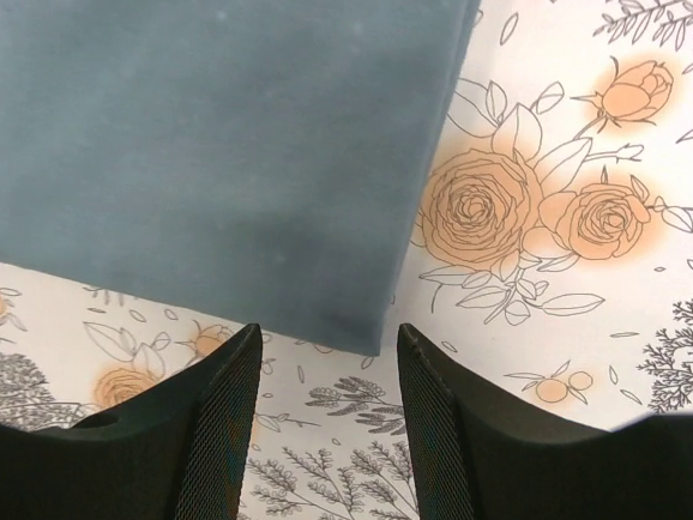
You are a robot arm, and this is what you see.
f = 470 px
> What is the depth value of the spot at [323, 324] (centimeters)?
18.0 cm.
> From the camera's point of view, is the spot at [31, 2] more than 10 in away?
No.
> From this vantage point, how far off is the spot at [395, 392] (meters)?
0.190 m.
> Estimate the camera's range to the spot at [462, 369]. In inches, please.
4.1 in.
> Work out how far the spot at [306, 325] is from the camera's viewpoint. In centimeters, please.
18.2 cm.
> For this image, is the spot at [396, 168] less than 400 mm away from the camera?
Yes.
